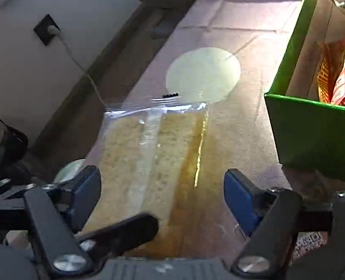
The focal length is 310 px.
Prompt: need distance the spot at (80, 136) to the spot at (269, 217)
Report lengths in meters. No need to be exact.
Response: About 1.02 meters.

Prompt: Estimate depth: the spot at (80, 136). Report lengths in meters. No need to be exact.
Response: I'd say 1.04 meters.

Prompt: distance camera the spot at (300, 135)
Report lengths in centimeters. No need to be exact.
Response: It's roughly 15 centimeters from the lens.

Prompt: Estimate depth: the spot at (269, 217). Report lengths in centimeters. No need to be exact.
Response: I'd say 8 centimeters.

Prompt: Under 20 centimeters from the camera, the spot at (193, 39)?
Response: no

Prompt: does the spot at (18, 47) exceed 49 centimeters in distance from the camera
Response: yes

